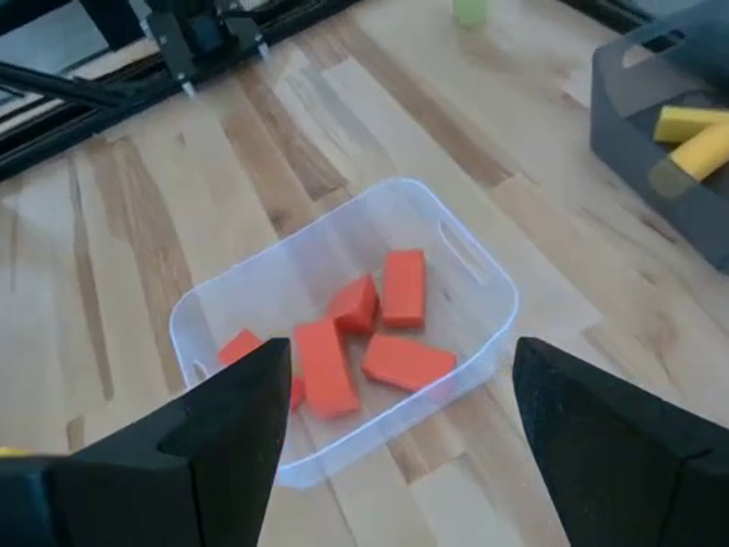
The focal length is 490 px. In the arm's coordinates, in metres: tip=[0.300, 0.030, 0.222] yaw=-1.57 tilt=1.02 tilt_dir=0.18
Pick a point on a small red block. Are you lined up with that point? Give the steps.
Small red block: pixel (354, 304)
Going straight down, the gripper lands at: (483, 533)
Error right in the picture ≈ -0.067 m
Error up in the picture ≈ 0.144 m
Picture right, in the arm's axes = (cos(yaw), sin(yaw)) = (cos(-1.57), sin(-1.57)) = (0.001, -1.000)
Picture up, in the arm's axes = (-sin(yaw), cos(yaw)) = (1.000, 0.001)
Move = error right * picture right + error up * picture up = -0.067 * (0.001, -1.000) + 0.144 * (1.000, 0.001) = (0.144, 0.067) m
Goal = tip + move = (0.300, 0.030) + (0.144, 0.067) = (0.444, 0.097) m
Length of the move = sqrt(0.144^2 + 0.067^2) = 0.159 m
Lined up (within 0.02 m)? 0.159 >= 0.02, so no
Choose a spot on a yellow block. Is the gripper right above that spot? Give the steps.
Yellow block: pixel (684, 120)
Going straight down, the gripper lands at: (483, 533)
Error right in the picture ≈ 0.199 m
Error up in the picture ≈ 0.281 m
Picture right, in the arm's axes = (cos(yaw), sin(yaw)) = (cos(-1.57), sin(-1.57)) = (0.001, -1.000)
Picture up, in the arm's axes = (-sin(yaw), cos(yaw)) = (1.000, 0.001)
Move = error right * picture right + error up * picture up = 0.199 * (0.001, -1.000) + 0.281 * (1.000, 0.001) = (0.281, -0.199) m
Goal = tip + move = (0.300, 0.030) + (0.281, -0.199) = (0.581, -0.169) m
Length of the move = sqrt(0.281^2 + (-0.199)^2) = 0.344 m
Lined up (within 0.02 m)? 0.344 >= 0.02, so no
